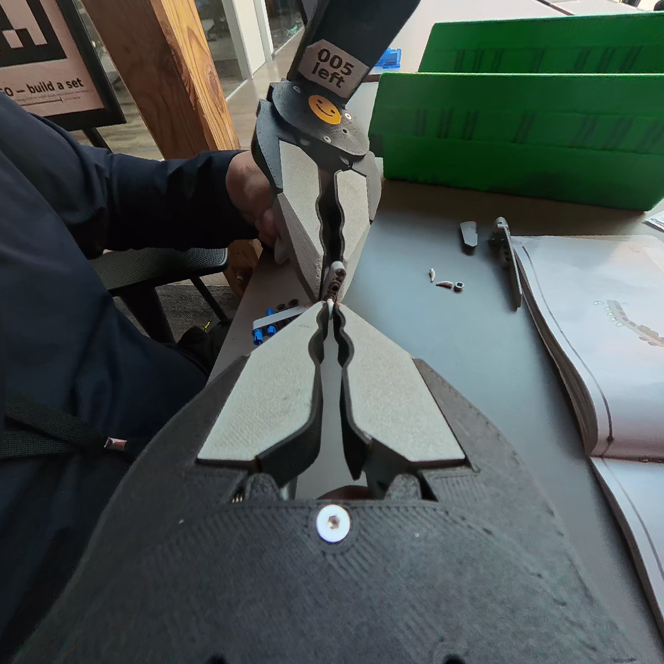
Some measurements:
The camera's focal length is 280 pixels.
Pixel <215, 174> has a depth from the camera of 10.3 in.
Pixel <175, 438> has a depth from the camera of 2.7 in.
Pixel <519, 500> has a depth from the camera of 2.3 in.
Pixel <363, 360> has a depth from the camera of 3.7 in.
Pixel <630, 374> has a depth from the camera of 6.4 in.
